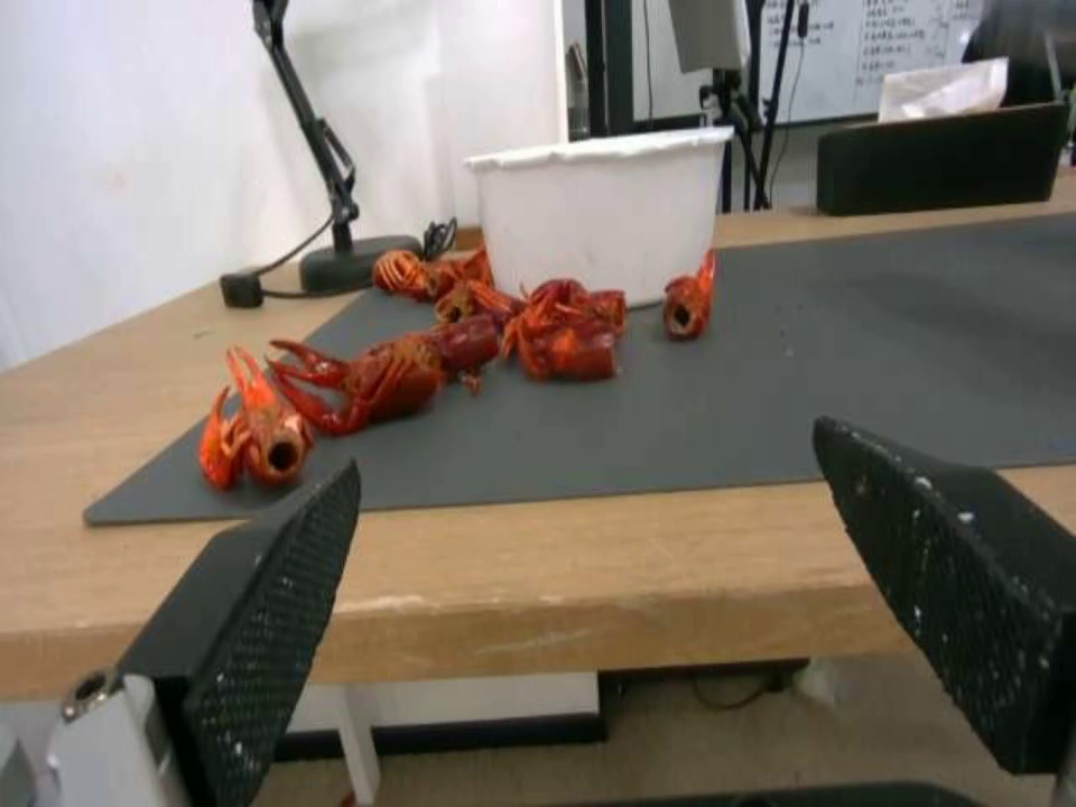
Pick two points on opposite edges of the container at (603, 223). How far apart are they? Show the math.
Real size ≈ 17.8 cm
Endpoints: (484, 235), (714, 212)
Apparent size = √((714 − 484)² + (235 − 212)²) = 231 px
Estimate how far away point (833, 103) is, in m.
2.470
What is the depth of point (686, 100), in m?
2.588
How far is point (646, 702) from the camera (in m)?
1.145
